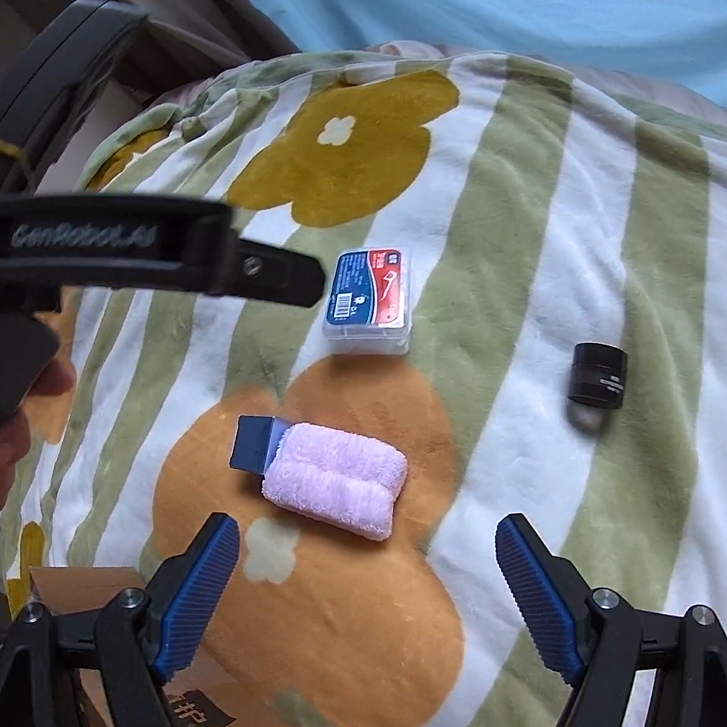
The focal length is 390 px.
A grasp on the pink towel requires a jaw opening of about 5 cm.
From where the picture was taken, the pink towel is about 20 cm away.
